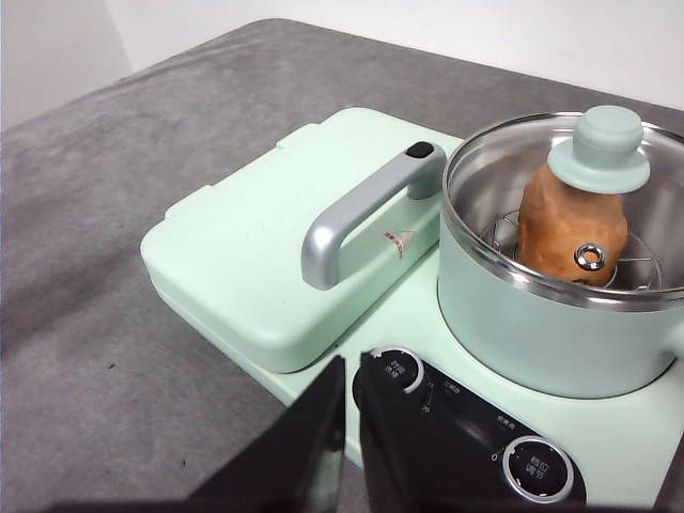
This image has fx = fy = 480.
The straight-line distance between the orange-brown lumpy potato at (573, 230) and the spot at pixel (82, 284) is 16.6 inches.
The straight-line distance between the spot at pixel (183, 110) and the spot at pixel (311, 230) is 19.4 inches.
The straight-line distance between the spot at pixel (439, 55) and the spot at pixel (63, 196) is 22.3 inches.
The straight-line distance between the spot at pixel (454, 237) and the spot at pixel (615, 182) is 3.2 inches.
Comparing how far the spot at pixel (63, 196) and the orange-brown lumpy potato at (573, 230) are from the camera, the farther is the spot at pixel (63, 196).
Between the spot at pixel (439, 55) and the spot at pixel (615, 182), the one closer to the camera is the spot at pixel (615, 182).
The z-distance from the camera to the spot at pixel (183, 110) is 27.3 inches.
